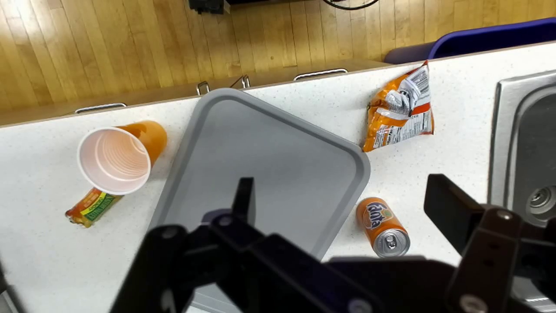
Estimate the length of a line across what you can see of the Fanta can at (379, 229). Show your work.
Actual size ≈ 5.3 cm
Edge pixels: (368, 238), (396, 217)
Size in pixels = √((396 - 368)² + (238 - 217)²) = 35 px
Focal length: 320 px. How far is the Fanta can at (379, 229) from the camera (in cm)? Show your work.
Distance from the camera = focal length × actual size / size in pixels = 320 × 5.3 / 35 = 48.5 cm
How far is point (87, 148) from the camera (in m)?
0.413
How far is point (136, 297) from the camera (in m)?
0.078
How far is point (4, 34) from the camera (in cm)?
126.4
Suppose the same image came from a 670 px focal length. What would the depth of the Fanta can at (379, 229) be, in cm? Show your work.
Distance from the camera = focal length × actual size / size in pixels = 670 × 5.3 / 35 = 101.5 cm
